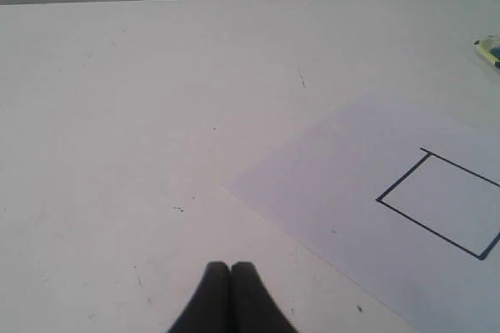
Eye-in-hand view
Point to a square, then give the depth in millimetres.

444,203, 319 mm

